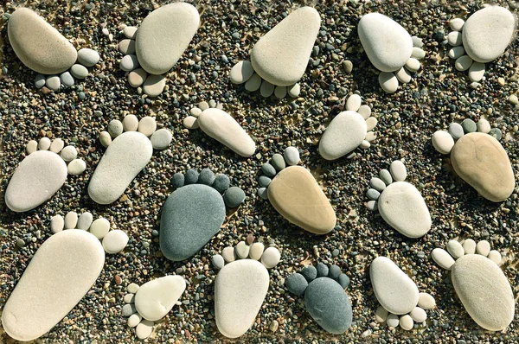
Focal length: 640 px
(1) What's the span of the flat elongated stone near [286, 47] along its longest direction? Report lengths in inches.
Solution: 3.9 in.
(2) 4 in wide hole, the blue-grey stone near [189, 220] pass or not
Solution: Yes.
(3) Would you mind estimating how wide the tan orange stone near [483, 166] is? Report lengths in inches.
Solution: 2.3 in.
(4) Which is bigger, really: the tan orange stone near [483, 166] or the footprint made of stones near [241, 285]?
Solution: The footprint made of stones.
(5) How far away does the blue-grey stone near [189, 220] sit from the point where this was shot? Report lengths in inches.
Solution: 29.0 in.
